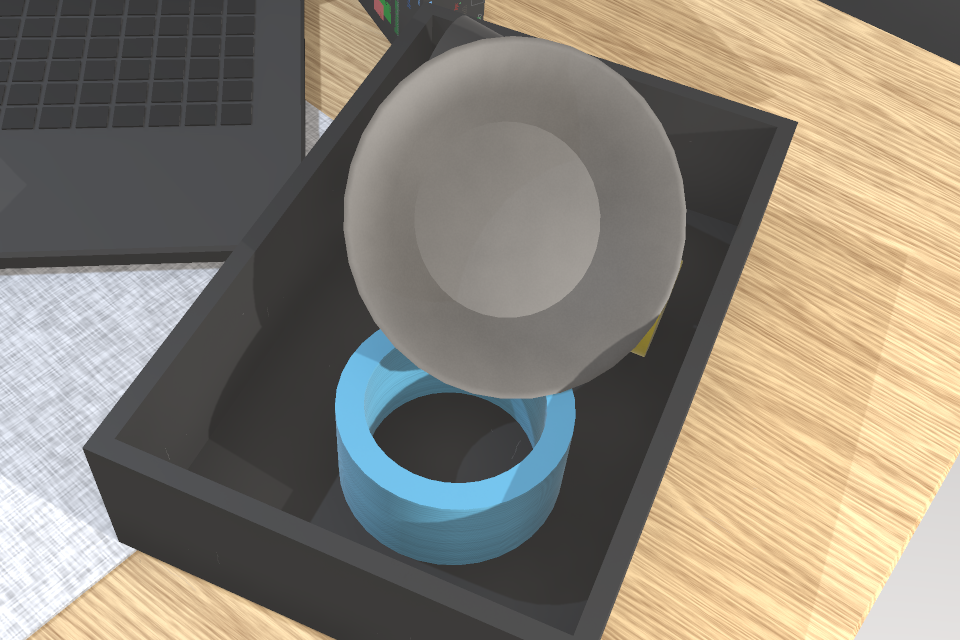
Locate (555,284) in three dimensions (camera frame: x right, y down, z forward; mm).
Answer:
(33, -15, 504)

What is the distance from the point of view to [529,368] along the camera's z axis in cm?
49.0

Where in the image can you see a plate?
(514, 217)

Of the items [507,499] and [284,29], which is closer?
[507,499]

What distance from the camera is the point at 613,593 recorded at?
0.410m

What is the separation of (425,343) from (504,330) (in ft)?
0.127

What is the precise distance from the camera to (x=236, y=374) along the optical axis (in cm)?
52.5

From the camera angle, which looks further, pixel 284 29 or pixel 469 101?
pixel 284 29

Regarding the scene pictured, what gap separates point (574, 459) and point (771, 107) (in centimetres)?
28.1

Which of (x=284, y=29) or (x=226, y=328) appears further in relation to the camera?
(x=284, y=29)

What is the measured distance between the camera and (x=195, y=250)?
0.578 meters

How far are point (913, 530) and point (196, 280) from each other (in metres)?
0.358

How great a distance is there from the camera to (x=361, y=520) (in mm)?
497

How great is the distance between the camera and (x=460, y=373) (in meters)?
0.478

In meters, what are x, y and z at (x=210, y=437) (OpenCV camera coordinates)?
(-0.120, 0.052, 0.522)

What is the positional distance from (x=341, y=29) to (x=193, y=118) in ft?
0.408

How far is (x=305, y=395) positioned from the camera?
1.767 feet

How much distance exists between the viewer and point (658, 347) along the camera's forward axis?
0.568 meters
